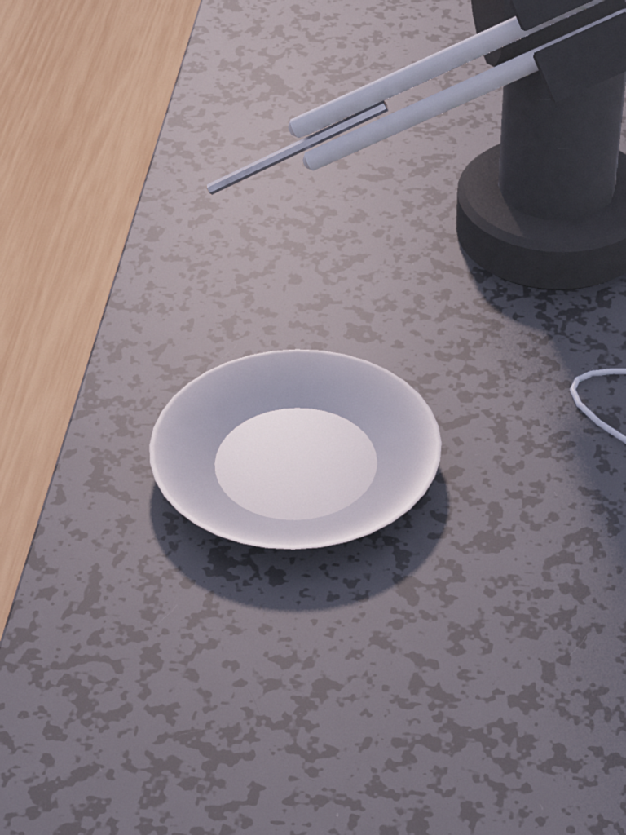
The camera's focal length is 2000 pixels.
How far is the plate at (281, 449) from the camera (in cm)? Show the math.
Real span ~ 15.2 cm
Edges: (150, 449), (440, 449)
Span in the image = 440 - 150 = 290 px
Distance from the camera = focal length * real span / span in the image = 2000 * 15.2 / 290 = 104.8 cm
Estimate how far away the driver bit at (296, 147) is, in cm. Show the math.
Real span ~ 6.6 cm
Edges: (207, 190), (386, 105)
Span in the image = sqrt((386 - 207)**2 + (190 - 105)**2) = 198 px
Distance from the camera = focal length * real span / span in the image = 2000 * 6.6 / 198 = 66.7 cm
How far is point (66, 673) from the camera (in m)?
0.959
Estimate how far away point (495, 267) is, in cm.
117.0
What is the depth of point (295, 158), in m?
1.273
